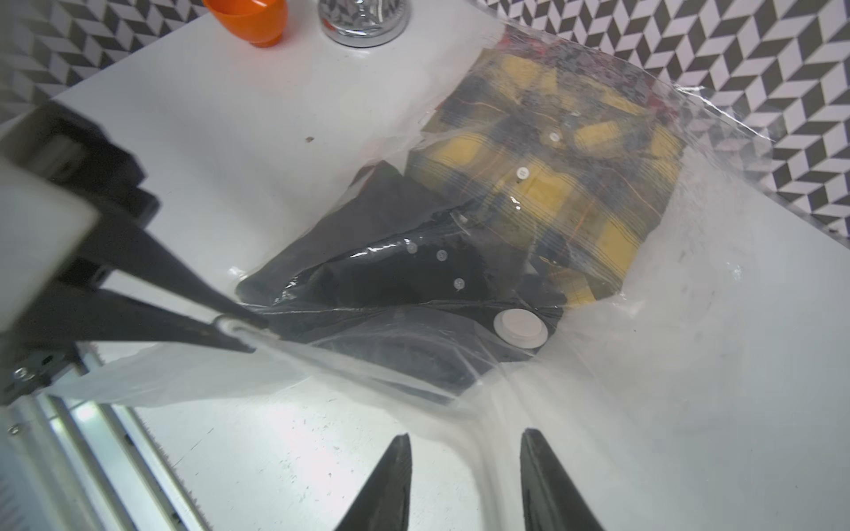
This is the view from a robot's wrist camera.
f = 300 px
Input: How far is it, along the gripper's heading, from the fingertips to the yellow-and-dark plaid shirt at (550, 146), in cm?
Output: Approx. 30.0 centimeters
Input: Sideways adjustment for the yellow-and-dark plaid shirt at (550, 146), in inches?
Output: 5.1 inches to the right
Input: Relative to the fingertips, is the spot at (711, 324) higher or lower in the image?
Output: Higher
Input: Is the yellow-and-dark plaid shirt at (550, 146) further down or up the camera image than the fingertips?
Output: Up
